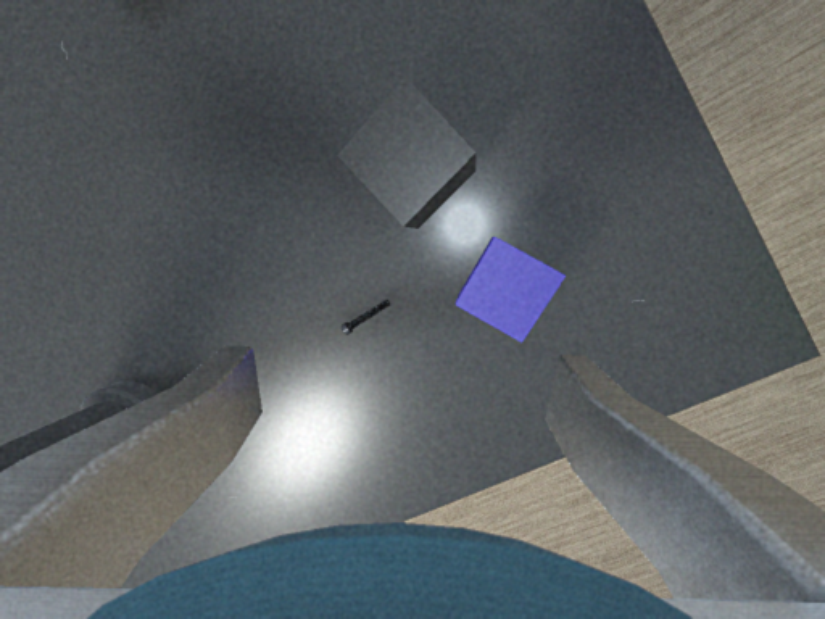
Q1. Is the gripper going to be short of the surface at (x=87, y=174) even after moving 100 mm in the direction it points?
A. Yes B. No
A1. A

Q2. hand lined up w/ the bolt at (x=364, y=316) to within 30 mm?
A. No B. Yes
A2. A

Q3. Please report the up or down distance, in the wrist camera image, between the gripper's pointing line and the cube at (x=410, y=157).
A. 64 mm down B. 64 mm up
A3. B

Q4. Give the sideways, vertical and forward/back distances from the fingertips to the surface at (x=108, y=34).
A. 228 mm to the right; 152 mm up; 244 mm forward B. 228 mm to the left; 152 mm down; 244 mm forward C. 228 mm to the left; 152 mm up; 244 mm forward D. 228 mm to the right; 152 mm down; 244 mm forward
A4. C

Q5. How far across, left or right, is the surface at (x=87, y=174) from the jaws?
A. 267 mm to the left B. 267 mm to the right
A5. A

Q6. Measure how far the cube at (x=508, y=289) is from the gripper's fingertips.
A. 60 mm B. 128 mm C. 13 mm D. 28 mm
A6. B

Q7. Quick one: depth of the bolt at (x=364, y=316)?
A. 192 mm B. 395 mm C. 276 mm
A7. C

